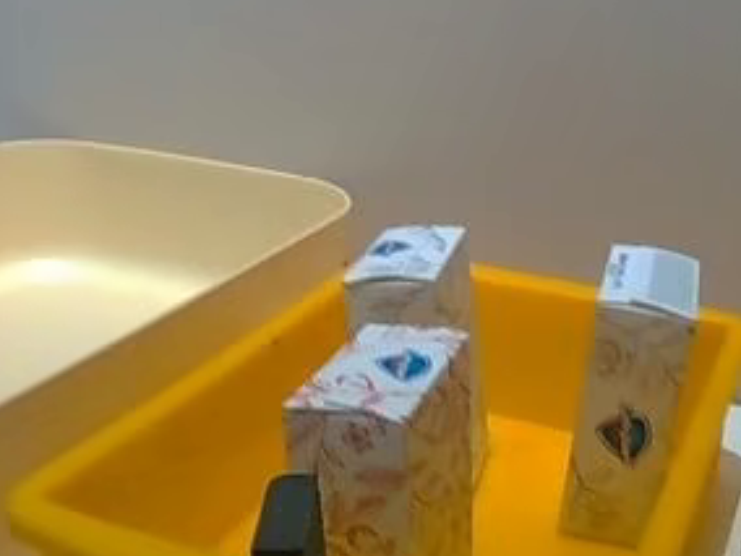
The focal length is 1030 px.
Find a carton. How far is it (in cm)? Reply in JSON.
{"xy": [653, 288], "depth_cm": 36.3}
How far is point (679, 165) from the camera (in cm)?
48.7
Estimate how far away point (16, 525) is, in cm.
27.8
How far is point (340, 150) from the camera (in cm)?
55.5
